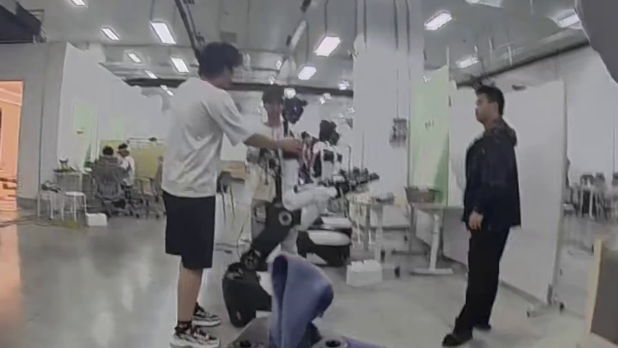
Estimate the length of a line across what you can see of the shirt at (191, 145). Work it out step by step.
Actual size ≈ 67.7 cm
Edges: (162, 189), (228, 93)
Size in pixels = sqrt((228 - 162)^2 + (189 - 93)^2) = 116 px
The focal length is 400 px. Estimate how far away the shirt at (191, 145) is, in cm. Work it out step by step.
Distance from the camera = focal length * actual size / size in pixels = 400 * 67.7 / 116 = 233.4 cm
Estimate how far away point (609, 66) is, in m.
1.308
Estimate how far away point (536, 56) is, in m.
8.297
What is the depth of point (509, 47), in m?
8.826
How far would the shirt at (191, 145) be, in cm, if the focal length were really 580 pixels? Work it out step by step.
Distance from the camera = focal length * actual size / size in pixels = 580 * 67.7 / 116 = 338.5 cm
